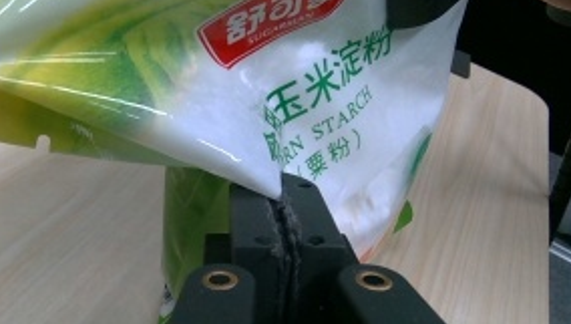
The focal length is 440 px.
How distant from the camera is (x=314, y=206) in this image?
0.10m

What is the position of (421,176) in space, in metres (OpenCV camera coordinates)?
(0.083, 0.009, 0.284)

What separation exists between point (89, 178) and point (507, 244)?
0.23m

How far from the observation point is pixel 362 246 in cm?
16.0

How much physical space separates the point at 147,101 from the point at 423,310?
0.06 meters

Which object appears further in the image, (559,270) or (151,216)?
(559,270)

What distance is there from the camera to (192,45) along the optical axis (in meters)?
0.09

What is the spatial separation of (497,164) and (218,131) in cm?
27.8

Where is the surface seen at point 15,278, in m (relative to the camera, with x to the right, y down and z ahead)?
(-0.108, 0.046, 0.160)

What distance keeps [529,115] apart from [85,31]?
0.39m

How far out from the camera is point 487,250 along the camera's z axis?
0.26 metres

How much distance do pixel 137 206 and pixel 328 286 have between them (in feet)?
0.48

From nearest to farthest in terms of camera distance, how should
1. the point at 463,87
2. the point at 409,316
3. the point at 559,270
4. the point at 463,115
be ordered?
the point at 409,316 → the point at 463,115 → the point at 463,87 → the point at 559,270

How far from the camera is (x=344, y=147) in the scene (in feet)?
0.48

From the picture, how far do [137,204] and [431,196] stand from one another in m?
0.17

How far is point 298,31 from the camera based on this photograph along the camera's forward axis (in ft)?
0.38

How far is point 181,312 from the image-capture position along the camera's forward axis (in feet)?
0.20

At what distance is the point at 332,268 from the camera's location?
8.1 centimetres

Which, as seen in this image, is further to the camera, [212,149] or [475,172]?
[475,172]

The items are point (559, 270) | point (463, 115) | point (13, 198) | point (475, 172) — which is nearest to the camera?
point (13, 198)

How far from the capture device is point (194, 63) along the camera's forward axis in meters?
0.09

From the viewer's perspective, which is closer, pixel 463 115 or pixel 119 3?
pixel 119 3

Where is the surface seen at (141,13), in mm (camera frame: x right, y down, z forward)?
(-26, -27, 79)
